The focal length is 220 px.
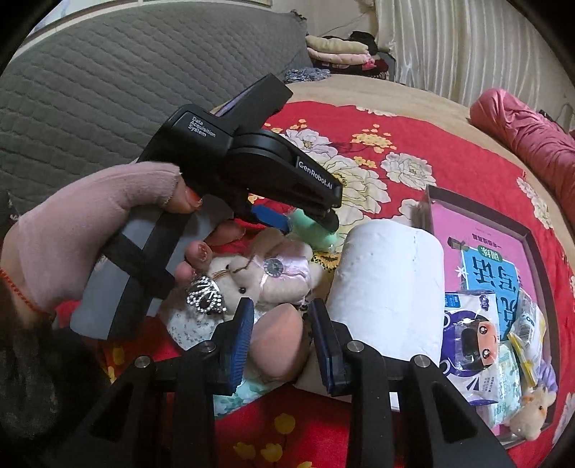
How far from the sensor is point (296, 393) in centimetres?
14.0

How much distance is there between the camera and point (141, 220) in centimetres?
9.5

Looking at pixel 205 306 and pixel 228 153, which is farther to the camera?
pixel 205 306

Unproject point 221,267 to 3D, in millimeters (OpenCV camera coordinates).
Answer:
(-45, 15, 155)

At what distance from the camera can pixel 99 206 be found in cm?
6.9

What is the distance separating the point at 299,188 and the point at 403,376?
119mm

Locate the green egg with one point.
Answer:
(306, 219)

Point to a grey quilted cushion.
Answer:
[107,72]

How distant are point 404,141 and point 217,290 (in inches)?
19.02

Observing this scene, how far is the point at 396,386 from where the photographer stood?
0.063 meters

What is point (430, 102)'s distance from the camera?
0.780 metres

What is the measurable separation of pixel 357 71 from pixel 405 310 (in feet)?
6.259

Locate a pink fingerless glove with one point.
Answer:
[90,223]

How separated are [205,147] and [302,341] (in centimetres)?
11.0

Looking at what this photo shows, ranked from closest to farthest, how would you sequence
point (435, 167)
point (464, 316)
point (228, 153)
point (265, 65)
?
point (228, 153)
point (464, 316)
point (435, 167)
point (265, 65)

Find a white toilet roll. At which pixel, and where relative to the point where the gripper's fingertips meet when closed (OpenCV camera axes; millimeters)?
(388, 288), offset (60, -12, -11)

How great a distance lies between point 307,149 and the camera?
40.3 cm

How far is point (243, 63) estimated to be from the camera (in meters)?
0.771

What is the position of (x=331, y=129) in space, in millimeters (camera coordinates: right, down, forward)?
(108, -267, 451)

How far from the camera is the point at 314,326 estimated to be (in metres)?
0.095

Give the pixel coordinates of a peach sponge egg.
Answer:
[276,341]

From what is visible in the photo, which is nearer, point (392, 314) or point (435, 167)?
point (392, 314)

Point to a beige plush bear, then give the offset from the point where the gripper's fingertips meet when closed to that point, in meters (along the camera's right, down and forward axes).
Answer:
(251,273), offset (-0.024, -0.018, 0.026)
